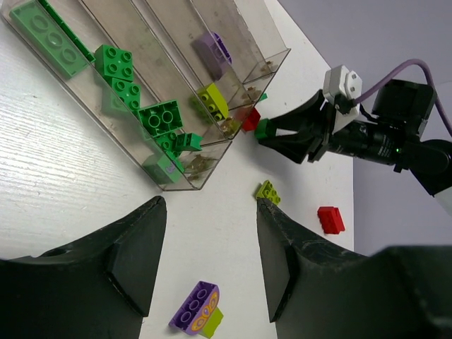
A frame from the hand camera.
Moving rightward in the image from the purple brick at (203, 299), is the gripper heading away from or toward the green lego at (114, 61)?
away from
Once the image is turned upside down by a half-turn rotation, is the green lego at (114, 61) on the left or right of the purple brick at (203, 299)?
right
